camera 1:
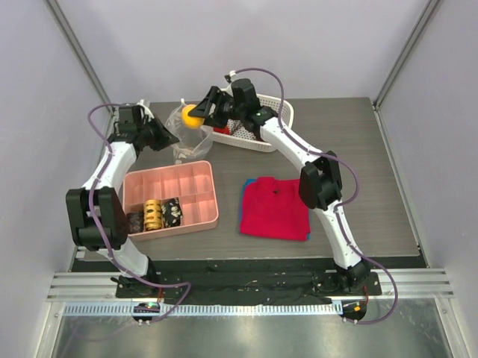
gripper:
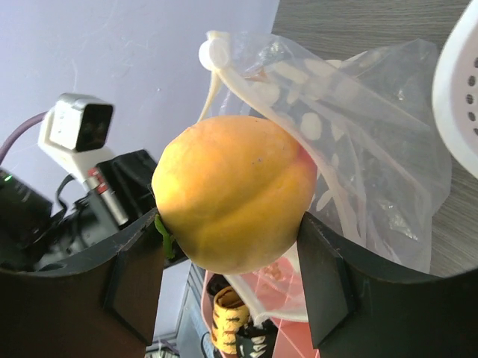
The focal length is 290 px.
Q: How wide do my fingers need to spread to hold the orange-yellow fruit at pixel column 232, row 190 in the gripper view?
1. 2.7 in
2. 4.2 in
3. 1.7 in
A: 1
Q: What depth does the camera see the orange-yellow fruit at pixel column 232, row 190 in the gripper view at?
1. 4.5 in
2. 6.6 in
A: 1
